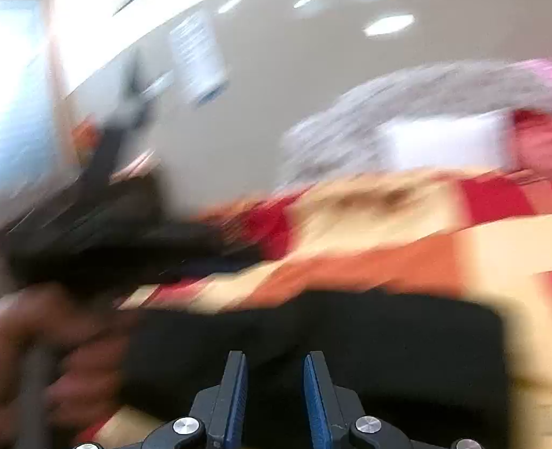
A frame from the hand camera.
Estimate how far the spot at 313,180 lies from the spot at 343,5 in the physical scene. About 88 cm apart.
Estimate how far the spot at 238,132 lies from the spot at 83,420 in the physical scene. About 162 cm apart.
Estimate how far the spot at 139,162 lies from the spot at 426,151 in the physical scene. About 158 cm apart.
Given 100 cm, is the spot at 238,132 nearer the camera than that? No
